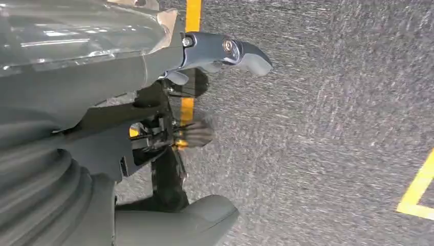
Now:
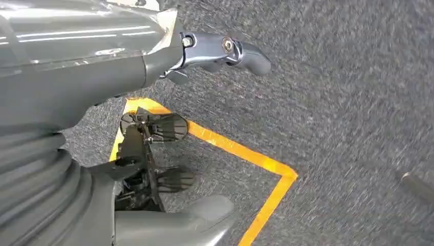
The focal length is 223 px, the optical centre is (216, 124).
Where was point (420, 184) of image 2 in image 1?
out of view
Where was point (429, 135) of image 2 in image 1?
out of view
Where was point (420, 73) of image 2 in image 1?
out of view
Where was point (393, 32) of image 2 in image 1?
out of view
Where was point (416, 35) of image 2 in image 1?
out of view
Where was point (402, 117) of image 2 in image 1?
out of view
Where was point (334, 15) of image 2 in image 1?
out of view
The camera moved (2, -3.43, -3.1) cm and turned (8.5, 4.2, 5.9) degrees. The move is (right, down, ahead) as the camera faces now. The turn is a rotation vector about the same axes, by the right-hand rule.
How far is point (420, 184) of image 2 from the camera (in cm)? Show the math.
Match in image 1: out of view, so can't triangulate
Estimated depth ≈ 85.2 cm
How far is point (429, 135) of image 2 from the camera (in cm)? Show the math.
Match in image 1: out of view, so can't triangulate
Estimated depth ≈ 80.1 cm
